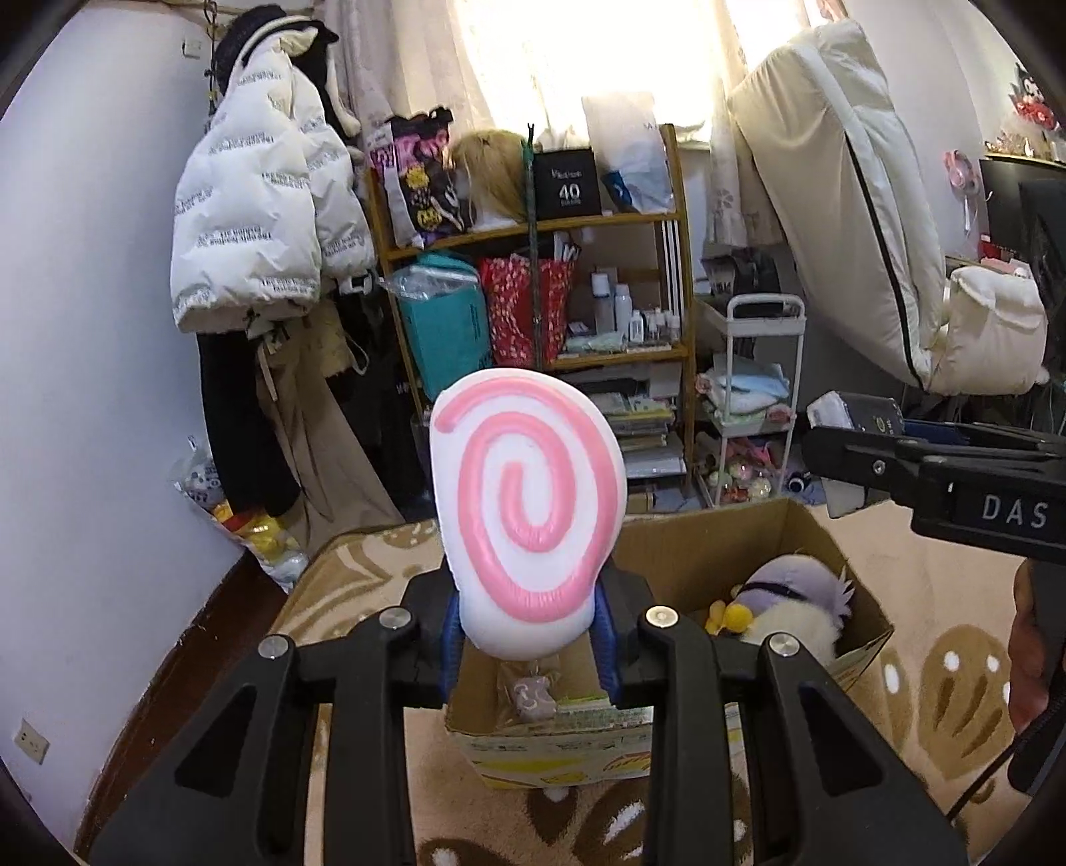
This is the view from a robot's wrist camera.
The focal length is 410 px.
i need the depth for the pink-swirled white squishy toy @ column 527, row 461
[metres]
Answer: Approx. 0.100 metres.
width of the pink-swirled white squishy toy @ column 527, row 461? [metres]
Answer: Approx. 0.046 metres.
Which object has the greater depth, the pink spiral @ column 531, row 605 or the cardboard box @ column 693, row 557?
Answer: The cardboard box.
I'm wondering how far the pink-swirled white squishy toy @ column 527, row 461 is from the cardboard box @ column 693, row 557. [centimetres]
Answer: Approx. 23.1 centimetres.
